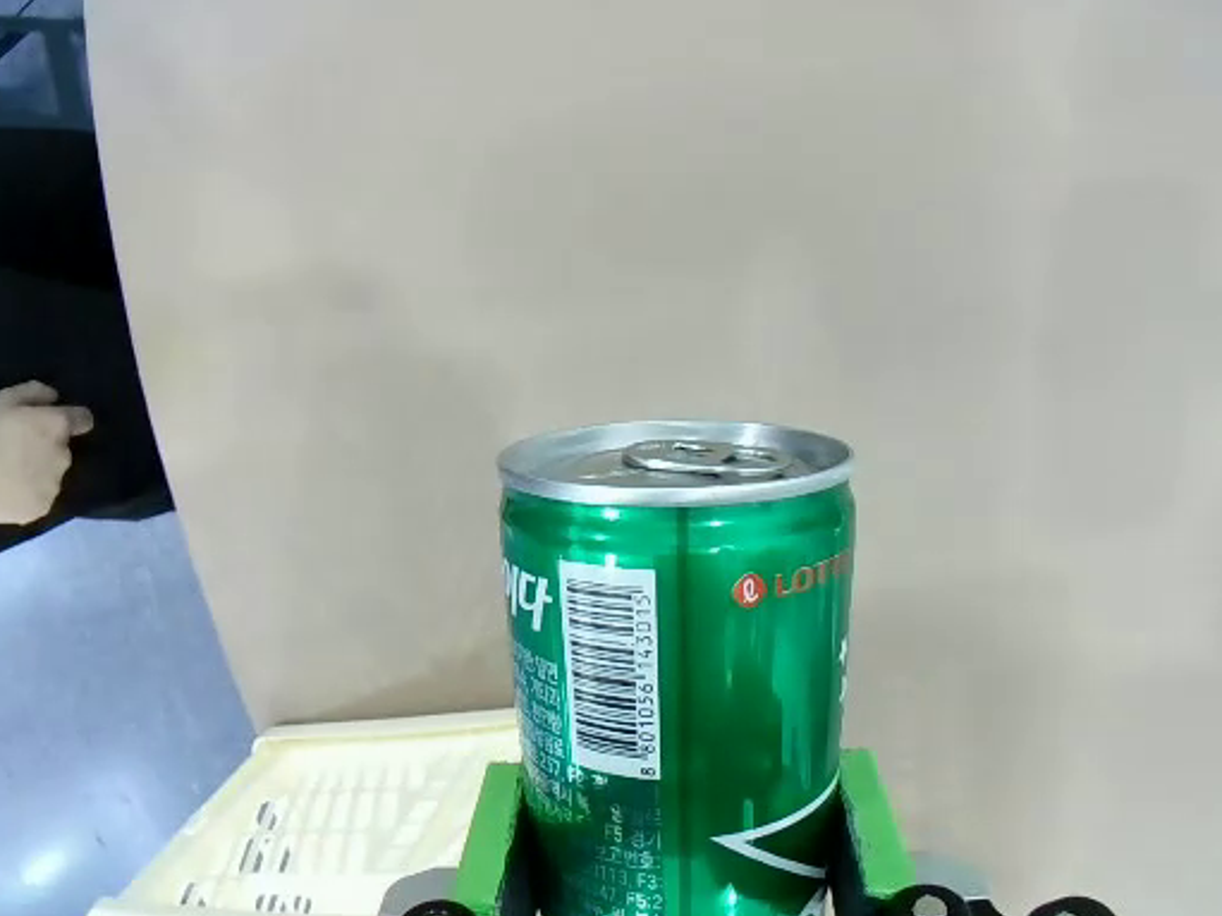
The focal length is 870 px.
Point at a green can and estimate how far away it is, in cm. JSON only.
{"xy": [677, 553], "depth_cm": 10.5}
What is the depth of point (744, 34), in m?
0.31
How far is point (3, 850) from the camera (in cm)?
162.5
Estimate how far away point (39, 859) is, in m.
1.62
